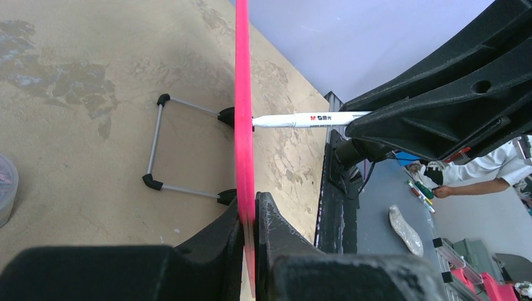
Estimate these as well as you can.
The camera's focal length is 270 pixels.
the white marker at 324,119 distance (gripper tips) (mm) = 72
